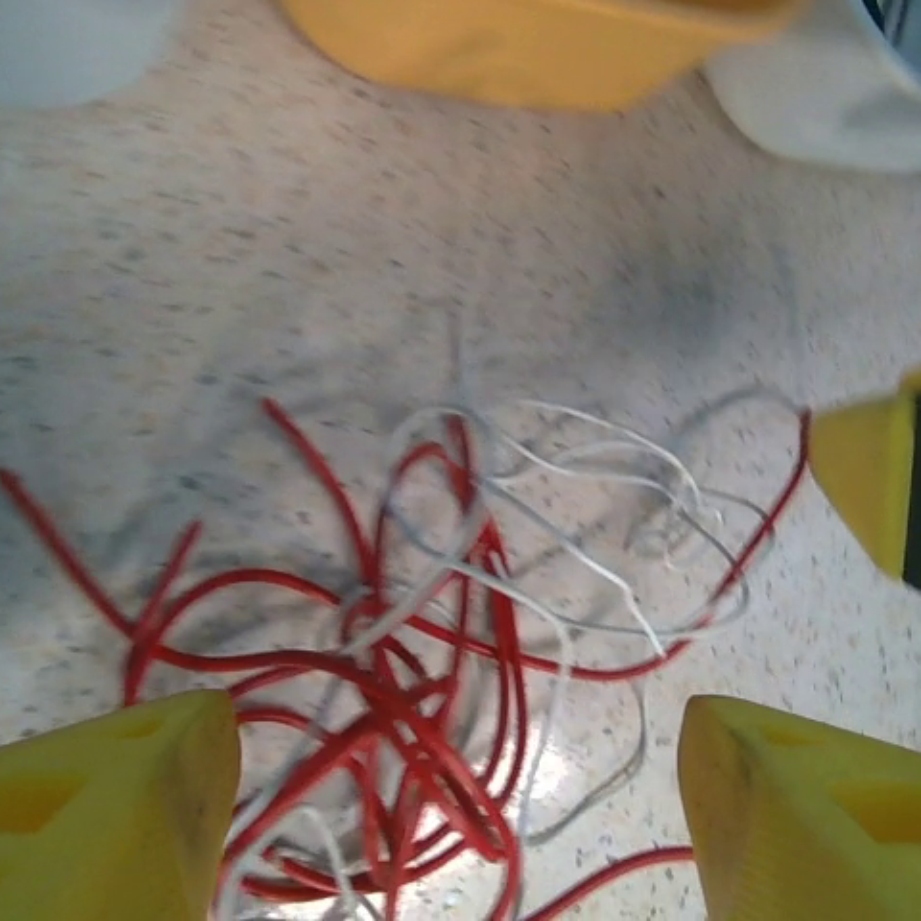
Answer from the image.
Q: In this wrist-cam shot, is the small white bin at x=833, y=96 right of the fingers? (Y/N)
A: Y
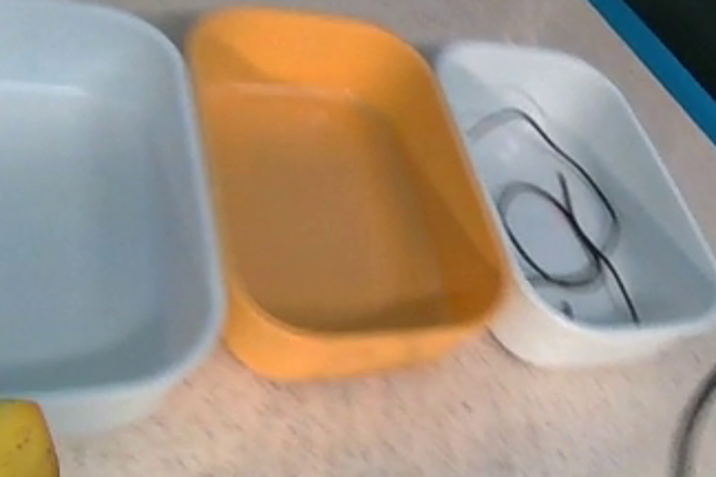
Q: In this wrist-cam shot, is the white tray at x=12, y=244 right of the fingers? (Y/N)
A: N
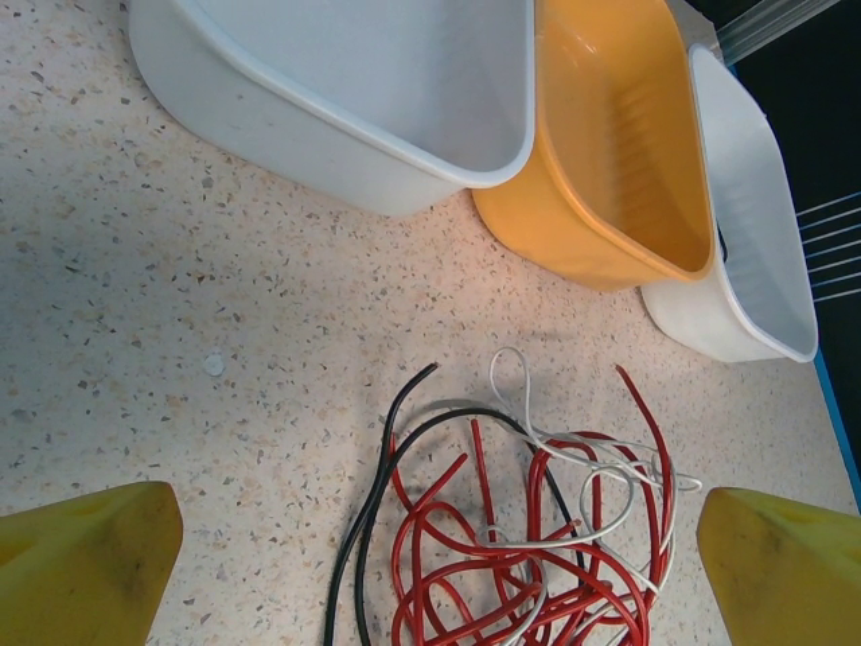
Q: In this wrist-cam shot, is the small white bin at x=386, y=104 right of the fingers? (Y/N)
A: N
